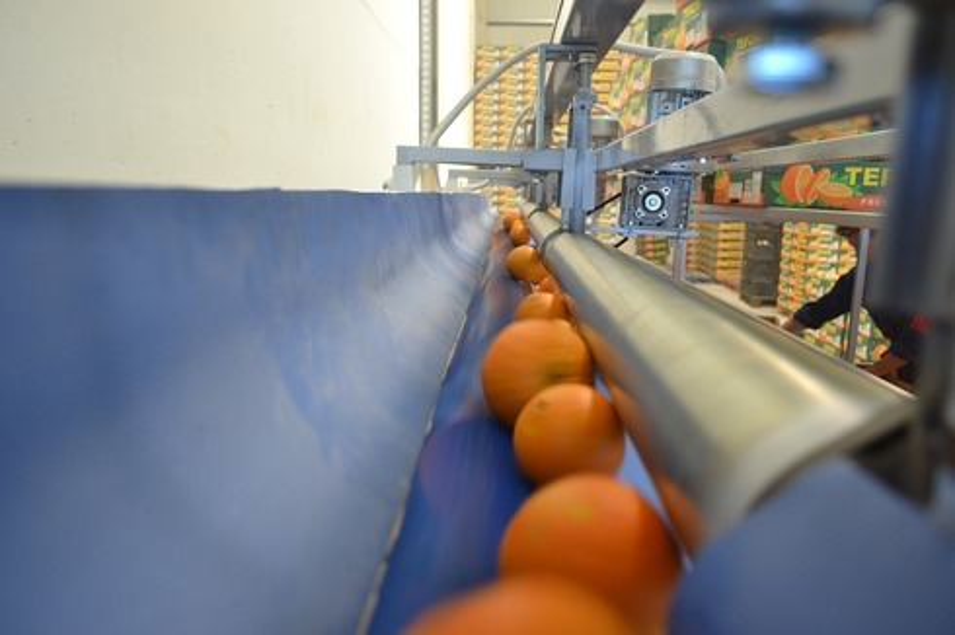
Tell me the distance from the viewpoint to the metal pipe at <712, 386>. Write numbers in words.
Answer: Seventy-five centimetres
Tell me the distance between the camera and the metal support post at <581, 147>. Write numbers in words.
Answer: One hundred eighty-seven centimetres
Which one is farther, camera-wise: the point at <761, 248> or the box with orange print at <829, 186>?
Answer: The point at <761, 248>
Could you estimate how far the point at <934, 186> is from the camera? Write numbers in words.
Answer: Fifty-eight centimetres
